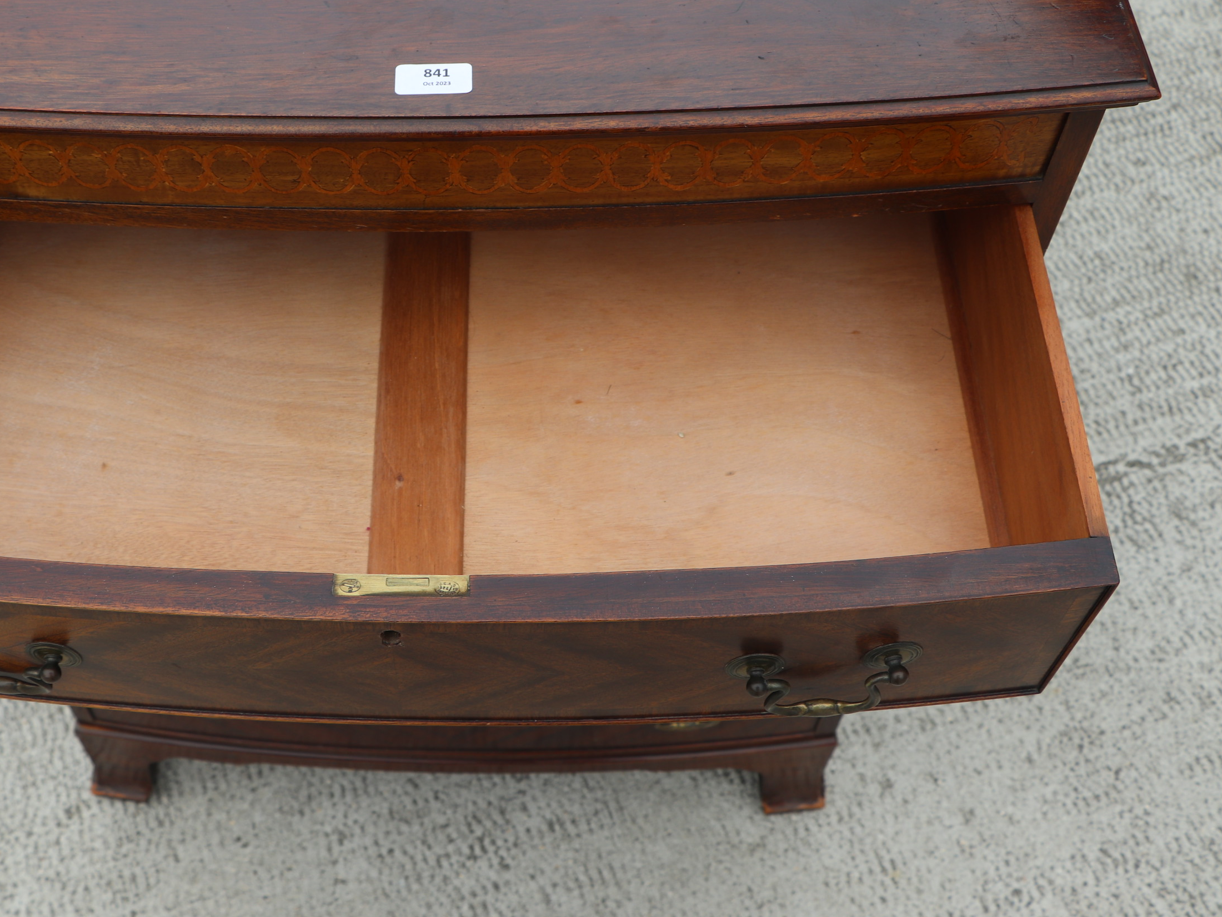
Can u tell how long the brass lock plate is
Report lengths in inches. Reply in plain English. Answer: Somewhere around 2.6 inches.
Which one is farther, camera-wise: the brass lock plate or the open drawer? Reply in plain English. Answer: Looks like the open drawer.
